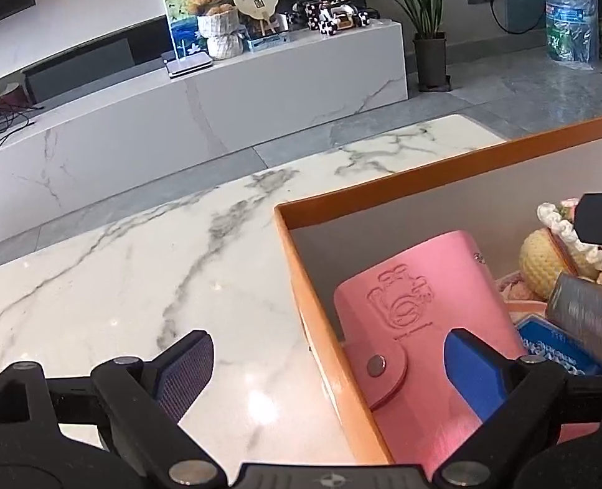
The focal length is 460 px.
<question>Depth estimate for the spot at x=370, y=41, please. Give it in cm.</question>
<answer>The spot at x=370, y=41 sits about 150.6 cm away.</answer>
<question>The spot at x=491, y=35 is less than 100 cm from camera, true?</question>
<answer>no</answer>
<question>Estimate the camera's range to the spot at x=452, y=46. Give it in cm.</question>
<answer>The camera is 192.9 cm from the spot at x=452, y=46.</answer>
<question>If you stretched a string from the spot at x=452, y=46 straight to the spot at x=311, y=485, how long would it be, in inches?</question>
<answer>~86.8 in</answer>
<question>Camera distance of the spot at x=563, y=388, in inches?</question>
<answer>Approximately 3.4 in.</answer>
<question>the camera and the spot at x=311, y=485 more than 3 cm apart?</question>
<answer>yes</answer>
